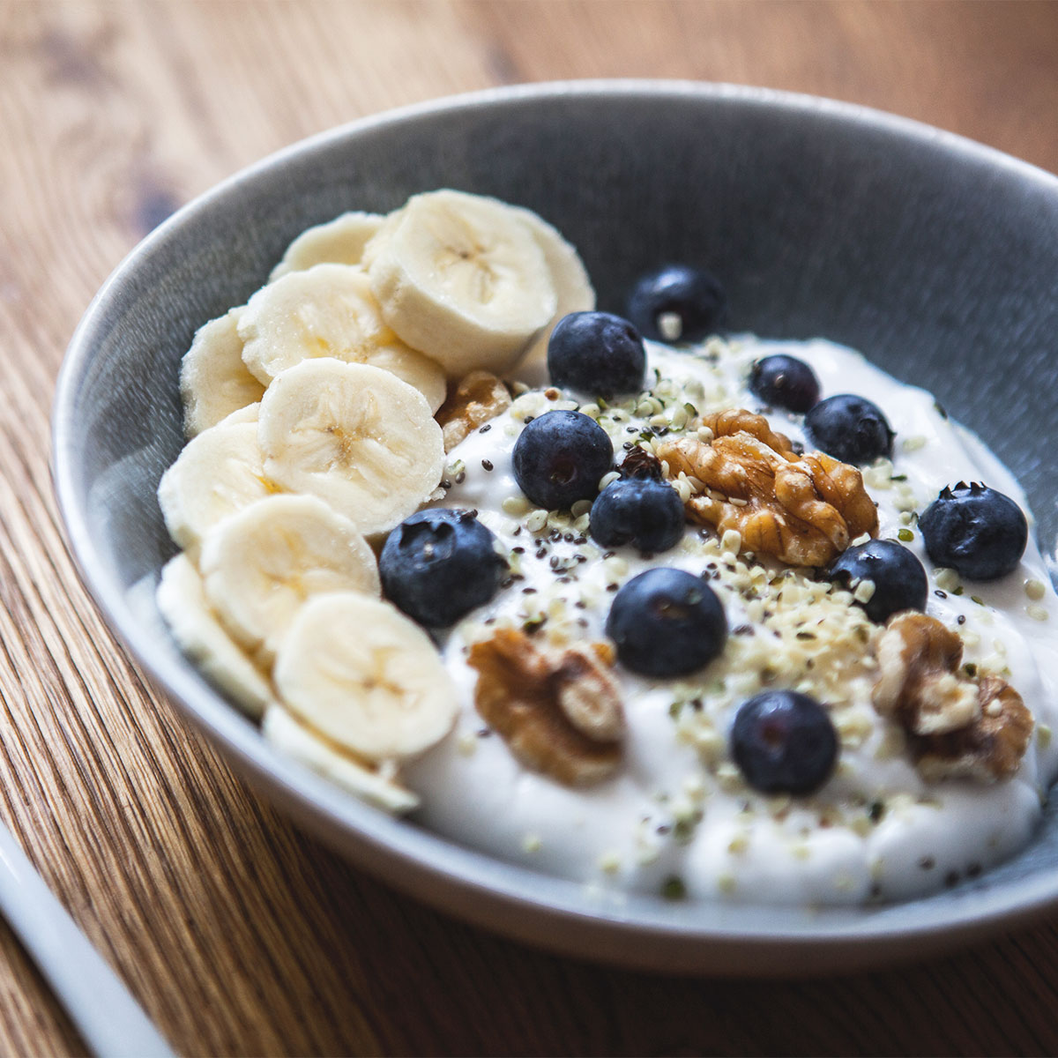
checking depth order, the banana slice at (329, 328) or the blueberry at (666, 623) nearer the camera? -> The blueberry.
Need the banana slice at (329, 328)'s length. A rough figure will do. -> 3cm.
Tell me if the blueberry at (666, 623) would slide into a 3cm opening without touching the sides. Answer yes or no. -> Yes.
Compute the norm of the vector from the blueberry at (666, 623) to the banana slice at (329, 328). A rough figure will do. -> 7cm.
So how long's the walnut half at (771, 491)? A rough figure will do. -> 3cm.
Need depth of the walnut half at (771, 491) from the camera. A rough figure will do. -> 21cm.
